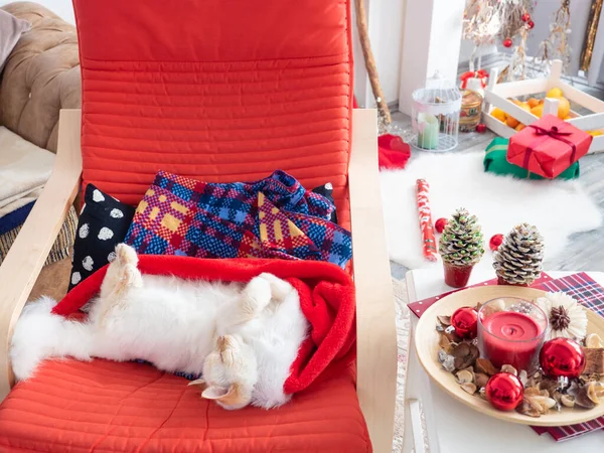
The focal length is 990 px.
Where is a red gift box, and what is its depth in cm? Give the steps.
Pixel: (548, 146)
Endpoints: (507, 153), (592, 139)
Size in pixels = √((592 − 507)² + (153 − 139)²) = 86 px
Physical size ≈ 23.4 cm
Depth = focal length × physical size ÷ size in pixels = 990 × 23.4 ÷ 86 = 269.4 cm
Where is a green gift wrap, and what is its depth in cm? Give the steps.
Pixel: (511, 169)
Endpoints: (484, 155), (577, 177)
Size in pixels = √((577 − 484)² + (177 − 155)²) = 96 px
Physical size ≈ 27.1 cm
Depth = focal length × physical size ÷ size in pixels = 990 × 27.1 ÷ 96 = 279.5 cm
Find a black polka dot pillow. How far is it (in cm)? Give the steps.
Pixel: (98, 233)
Endpoints: (69, 290), (112, 196)
Size in pixels = √((112 − 69)² + (290 − 196)²) = 103 px
Physical size ≈ 20.3 cm
Depth = focal length × physical size ÷ size in pixels = 990 × 20.3 ÷ 103 = 195.1 cm
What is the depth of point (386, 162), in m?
2.86
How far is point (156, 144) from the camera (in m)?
2.06
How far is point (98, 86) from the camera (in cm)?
205.3
